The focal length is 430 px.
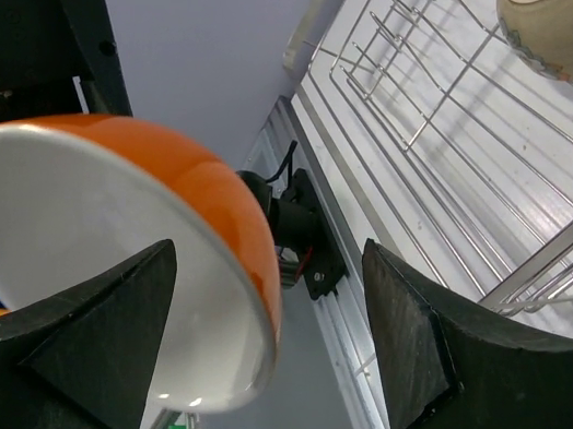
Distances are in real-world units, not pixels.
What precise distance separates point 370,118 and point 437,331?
1.583ft

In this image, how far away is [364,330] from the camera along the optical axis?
466 mm

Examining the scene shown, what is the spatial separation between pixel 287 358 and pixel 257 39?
0.496 metres

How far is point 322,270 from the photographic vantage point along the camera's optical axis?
1.775 feet

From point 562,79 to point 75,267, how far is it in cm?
31.8

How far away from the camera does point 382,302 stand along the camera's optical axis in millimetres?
118

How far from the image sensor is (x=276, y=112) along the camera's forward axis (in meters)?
0.776

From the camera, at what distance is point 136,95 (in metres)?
0.711

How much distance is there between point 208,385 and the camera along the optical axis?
153 mm

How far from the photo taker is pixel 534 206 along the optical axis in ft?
1.073

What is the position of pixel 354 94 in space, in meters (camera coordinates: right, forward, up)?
(0.092, 0.572, 0.162)

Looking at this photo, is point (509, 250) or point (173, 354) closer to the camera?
point (173, 354)

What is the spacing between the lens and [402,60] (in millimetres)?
495

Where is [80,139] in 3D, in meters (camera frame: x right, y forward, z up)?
(-0.048, 0.098, 0.017)

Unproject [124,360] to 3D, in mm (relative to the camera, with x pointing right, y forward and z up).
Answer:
(-39, 103, -35)

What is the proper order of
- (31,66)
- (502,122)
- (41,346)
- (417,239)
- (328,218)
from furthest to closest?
(328,218), (417,239), (502,122), (31,66), (41,346)

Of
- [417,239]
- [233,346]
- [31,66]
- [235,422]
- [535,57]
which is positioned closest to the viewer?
[233,346]

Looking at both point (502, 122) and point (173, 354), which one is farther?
point (502, 122)

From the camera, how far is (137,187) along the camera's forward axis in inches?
3.89

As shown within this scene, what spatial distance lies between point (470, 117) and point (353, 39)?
270mm

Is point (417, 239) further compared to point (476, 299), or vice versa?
point (417, 239)

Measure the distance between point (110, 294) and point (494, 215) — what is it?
1.099 ft
